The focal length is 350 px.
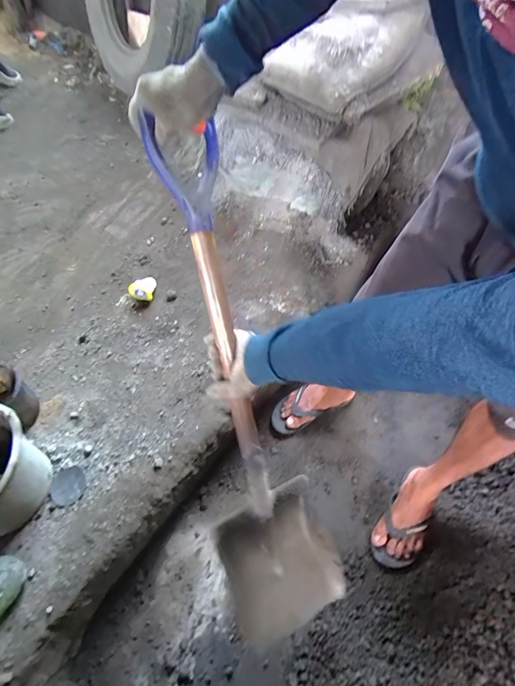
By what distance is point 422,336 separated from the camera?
0.250 meters

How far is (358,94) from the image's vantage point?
2.928ft

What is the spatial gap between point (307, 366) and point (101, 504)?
24.12 inches

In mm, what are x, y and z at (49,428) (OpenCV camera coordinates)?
(-513, 212, 867)

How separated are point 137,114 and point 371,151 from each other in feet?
2.556

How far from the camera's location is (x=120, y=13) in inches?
60.43

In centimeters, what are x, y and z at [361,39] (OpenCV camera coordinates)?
(26.1, -76.0, 87.8)

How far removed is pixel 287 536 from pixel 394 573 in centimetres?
32.8

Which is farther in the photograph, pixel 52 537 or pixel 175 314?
pixel 175 314

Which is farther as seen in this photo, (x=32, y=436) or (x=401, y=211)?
(x=401, y=211)

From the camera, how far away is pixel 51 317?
107.4cm

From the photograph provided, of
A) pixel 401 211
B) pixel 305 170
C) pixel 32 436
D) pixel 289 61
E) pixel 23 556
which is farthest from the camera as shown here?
pixel 401 211

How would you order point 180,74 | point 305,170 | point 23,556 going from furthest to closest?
point 305,170
point 23,556
point 180,74

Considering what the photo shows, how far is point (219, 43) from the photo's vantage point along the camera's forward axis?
427mm

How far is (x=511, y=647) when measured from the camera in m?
0.641

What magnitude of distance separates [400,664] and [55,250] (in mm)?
1459

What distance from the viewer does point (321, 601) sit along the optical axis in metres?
0.706

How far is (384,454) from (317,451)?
7.37 inches

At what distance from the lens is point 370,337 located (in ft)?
0.987

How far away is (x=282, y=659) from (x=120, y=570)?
40.4cm

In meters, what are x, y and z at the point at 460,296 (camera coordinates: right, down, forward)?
(0.136, -0.031, 0.235)

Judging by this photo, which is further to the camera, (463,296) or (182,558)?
(182,558)

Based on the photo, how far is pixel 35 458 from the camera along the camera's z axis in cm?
76.4
